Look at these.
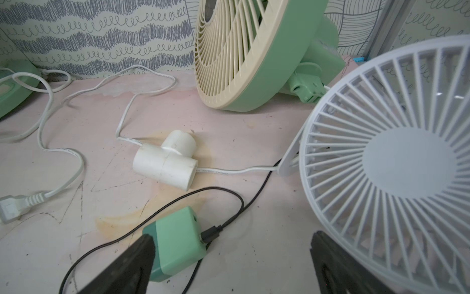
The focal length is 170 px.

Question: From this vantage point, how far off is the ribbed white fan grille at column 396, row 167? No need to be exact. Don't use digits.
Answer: four inches

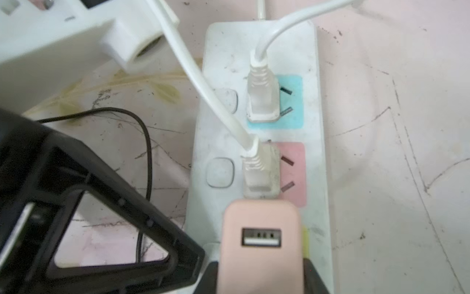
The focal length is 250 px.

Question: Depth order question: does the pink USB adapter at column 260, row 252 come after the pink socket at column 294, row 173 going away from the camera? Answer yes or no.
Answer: no

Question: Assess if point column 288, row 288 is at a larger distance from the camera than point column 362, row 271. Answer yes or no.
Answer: no

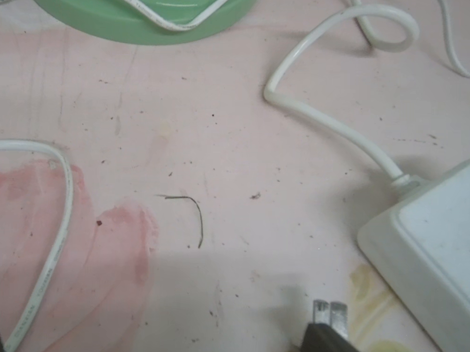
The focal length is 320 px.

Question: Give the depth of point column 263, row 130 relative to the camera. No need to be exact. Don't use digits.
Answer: eight inches

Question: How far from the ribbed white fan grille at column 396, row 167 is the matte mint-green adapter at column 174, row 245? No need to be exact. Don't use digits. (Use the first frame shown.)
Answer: six inches

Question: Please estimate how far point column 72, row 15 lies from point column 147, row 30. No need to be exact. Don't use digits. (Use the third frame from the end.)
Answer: six inches

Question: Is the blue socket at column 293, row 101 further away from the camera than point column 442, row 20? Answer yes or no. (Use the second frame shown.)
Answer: no

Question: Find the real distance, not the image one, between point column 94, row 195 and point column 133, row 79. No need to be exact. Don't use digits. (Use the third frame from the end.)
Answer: eleven inches

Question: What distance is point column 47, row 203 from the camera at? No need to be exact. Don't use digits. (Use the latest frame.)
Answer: six inches

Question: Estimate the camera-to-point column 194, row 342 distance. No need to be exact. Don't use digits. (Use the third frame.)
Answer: five inches

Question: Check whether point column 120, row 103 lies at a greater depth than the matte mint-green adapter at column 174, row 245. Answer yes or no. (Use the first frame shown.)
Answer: yes

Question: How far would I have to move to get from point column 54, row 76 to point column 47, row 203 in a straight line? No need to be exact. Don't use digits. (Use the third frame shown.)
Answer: four inches

